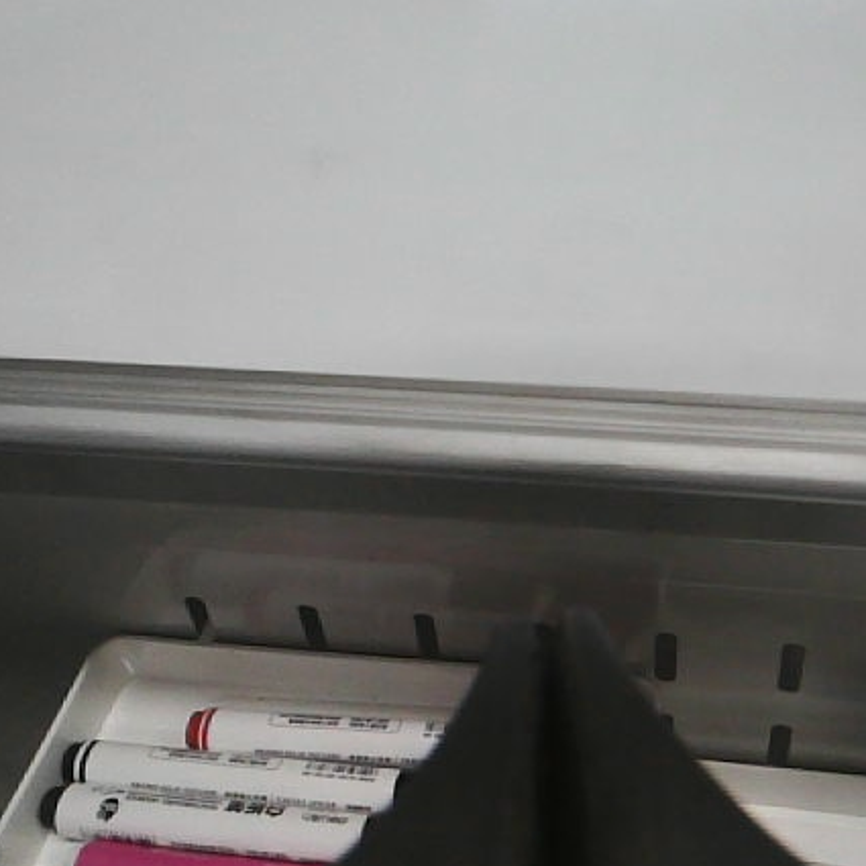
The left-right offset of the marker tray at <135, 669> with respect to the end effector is 142 mm left.
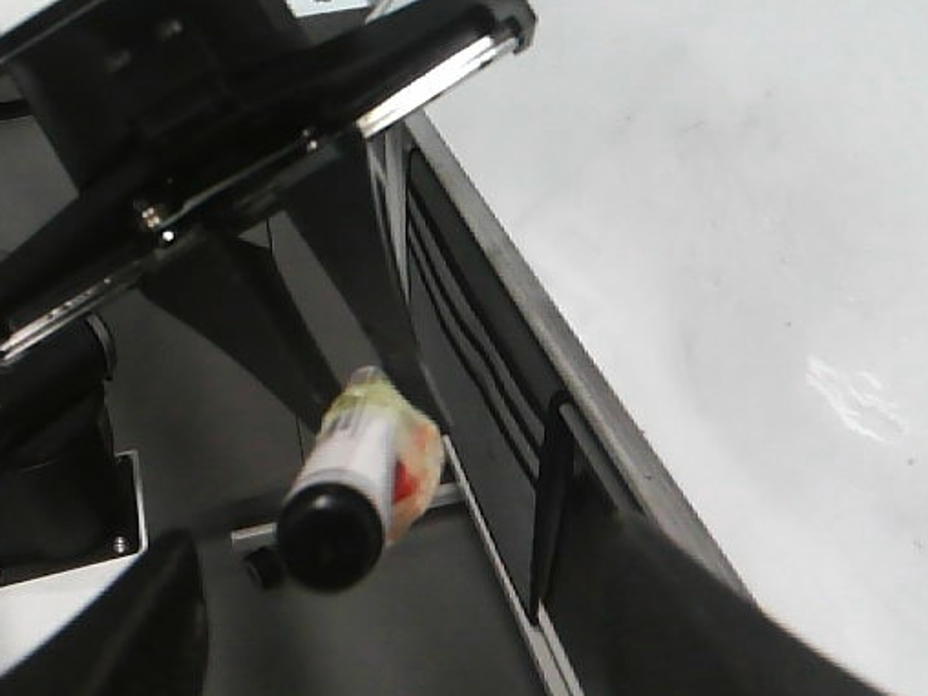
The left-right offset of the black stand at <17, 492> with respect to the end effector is 199 mm left.
